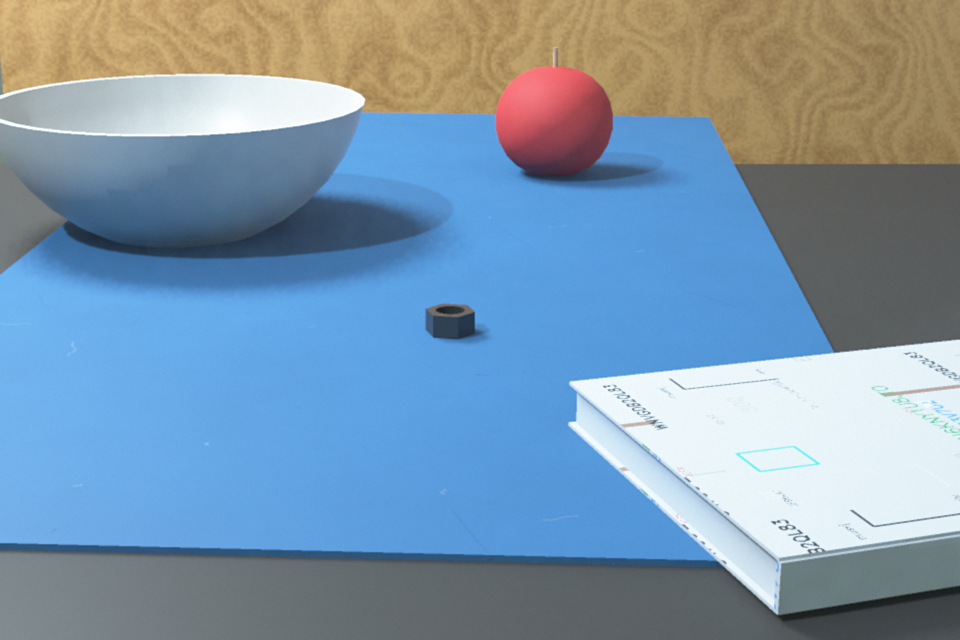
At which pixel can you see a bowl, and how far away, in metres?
(177, 169), 0.657 metres

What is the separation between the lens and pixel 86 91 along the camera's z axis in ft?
2.574

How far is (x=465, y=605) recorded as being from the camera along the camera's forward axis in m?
0.389

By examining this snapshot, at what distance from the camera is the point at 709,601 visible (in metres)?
0.391

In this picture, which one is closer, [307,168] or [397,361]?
[397,361]

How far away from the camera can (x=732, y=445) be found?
0.446 meters

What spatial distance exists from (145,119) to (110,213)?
0.435 ft

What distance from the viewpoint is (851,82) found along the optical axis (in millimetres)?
1252

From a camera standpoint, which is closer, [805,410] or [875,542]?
[875,542]

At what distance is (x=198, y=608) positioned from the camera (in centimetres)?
38.6

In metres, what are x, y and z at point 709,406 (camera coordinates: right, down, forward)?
(0.067, 0.025, 0.476)

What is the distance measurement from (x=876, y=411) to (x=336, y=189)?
41.0 cm

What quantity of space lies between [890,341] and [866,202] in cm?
23.4

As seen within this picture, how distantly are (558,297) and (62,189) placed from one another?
214 mm

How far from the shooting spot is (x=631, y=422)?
46.3 centimetres

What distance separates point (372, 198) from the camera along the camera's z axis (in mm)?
805

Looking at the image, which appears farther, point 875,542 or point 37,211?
point 37,211

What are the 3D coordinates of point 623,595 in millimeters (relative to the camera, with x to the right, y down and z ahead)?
(35, 67, 394)
